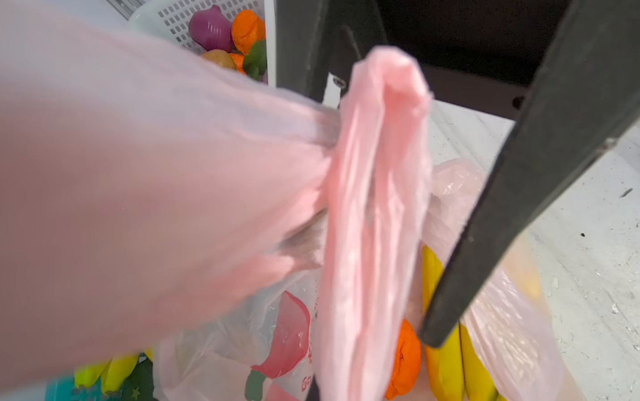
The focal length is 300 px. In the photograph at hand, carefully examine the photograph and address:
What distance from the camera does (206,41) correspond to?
49.5cm

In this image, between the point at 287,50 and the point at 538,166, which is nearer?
the point at 538,166

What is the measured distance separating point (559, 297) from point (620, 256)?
0.215ft

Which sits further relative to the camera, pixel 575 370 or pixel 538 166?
pixel 575 370

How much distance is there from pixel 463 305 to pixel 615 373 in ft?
1.013

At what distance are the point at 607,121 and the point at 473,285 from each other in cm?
3.6

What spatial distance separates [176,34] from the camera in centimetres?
55.6

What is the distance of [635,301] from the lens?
253mm

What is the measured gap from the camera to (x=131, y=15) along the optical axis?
0.544 meters

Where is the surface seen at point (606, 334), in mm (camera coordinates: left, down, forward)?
(-256, 112, 253)

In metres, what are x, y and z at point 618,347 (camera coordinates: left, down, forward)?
(-0.262, 0.120, 0.247)

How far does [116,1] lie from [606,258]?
742 millimetres

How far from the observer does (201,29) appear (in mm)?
491

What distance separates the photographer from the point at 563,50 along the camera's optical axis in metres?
0.049

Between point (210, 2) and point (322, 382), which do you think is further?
point (210, 2)

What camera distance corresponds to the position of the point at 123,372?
33.2 centimetres

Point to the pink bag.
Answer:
(52,177)

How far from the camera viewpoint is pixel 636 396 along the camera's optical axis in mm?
234
